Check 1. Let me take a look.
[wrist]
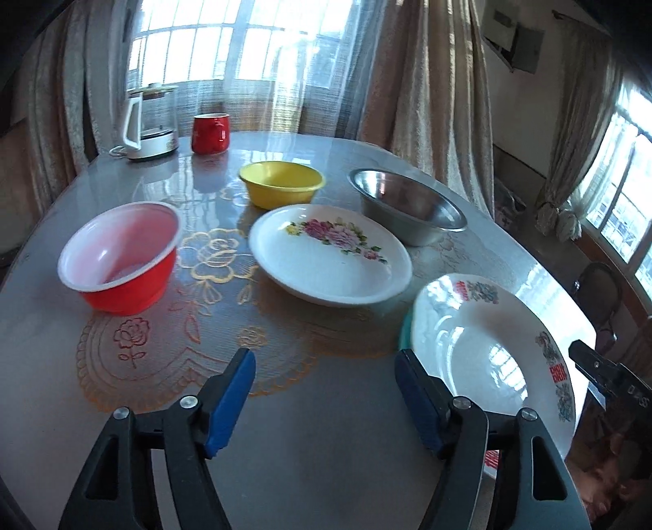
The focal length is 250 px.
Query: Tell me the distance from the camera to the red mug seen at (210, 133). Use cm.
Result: about 40.9 cm
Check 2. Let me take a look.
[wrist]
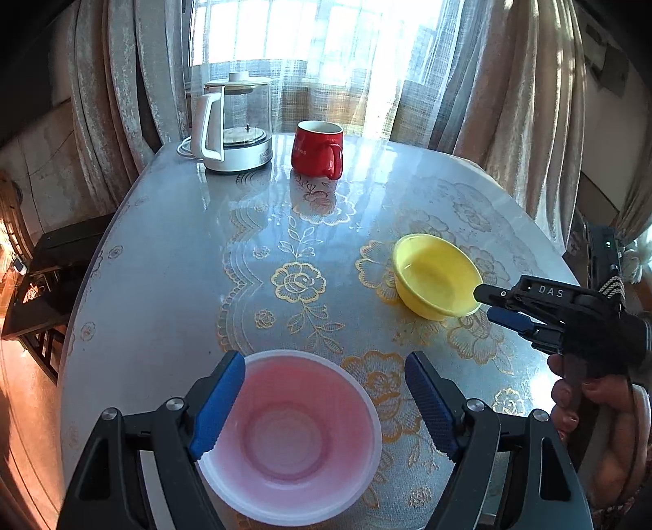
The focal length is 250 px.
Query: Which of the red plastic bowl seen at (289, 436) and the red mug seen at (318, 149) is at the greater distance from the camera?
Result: the red mug
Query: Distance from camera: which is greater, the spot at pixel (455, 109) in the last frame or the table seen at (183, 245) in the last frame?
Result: the spot at pixel (455, 109) in the last frame
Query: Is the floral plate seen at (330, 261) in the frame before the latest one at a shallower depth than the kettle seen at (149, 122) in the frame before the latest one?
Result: yes
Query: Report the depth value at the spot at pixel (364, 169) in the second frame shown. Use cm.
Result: about 46.4 cm
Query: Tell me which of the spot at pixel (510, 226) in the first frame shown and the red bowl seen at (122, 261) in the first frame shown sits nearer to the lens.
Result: the red bowl seen at (122, 261) in the first frame shown
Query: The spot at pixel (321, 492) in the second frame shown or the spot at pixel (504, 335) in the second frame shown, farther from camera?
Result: the spot at pixel (504, 335) in the second frame shown
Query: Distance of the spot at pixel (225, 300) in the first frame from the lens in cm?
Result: about 19.2 cm
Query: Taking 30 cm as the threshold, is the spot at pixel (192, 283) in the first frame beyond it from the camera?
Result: no
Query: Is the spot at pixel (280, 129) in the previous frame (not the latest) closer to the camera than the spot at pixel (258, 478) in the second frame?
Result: no
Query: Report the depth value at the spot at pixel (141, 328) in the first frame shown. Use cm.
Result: about 15.2 cm
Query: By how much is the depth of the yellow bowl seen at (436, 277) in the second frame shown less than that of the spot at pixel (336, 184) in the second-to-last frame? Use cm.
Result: 13.0 cm
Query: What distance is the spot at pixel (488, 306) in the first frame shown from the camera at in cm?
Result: about 20.5 cm
